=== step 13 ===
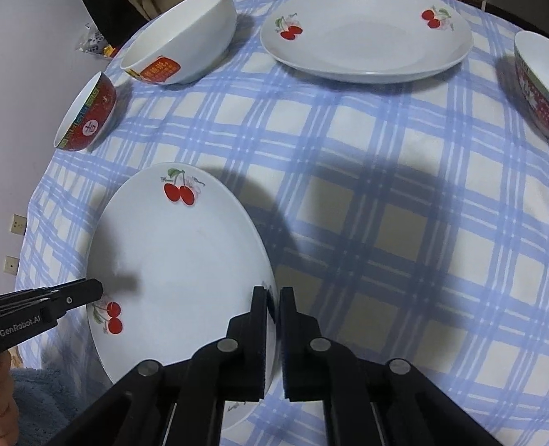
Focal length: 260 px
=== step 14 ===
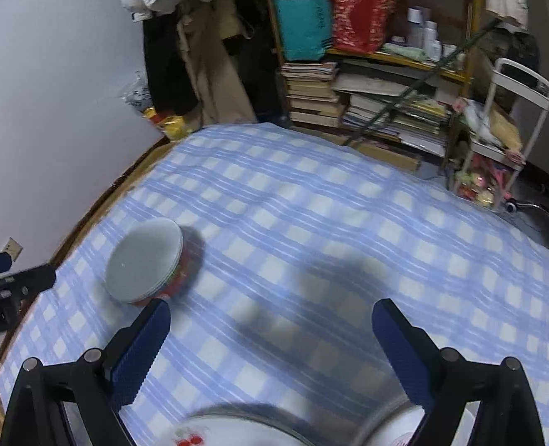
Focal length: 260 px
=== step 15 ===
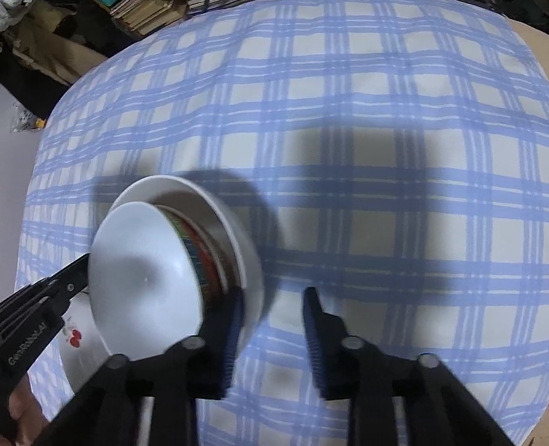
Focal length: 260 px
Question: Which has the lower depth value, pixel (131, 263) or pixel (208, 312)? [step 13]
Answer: Pixel (208, 312).

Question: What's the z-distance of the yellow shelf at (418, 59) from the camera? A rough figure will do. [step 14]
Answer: 594 millimetres.

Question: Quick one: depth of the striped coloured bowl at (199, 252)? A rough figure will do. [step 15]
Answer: 116 millimetres.

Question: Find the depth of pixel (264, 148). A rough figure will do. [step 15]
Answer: 181 millimetres.

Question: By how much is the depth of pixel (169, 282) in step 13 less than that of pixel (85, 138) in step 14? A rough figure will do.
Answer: 665 millimetres.

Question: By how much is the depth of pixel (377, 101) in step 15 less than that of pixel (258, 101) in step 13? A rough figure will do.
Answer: 34 millimetres.

